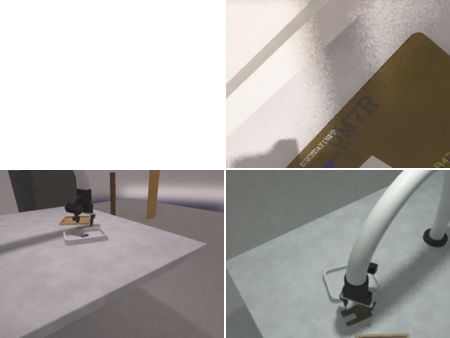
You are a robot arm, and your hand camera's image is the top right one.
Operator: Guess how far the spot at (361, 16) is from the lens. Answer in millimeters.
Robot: 105 mm
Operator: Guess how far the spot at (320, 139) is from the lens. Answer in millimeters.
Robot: 127 mm
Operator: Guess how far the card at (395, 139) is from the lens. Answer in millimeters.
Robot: 128 mm
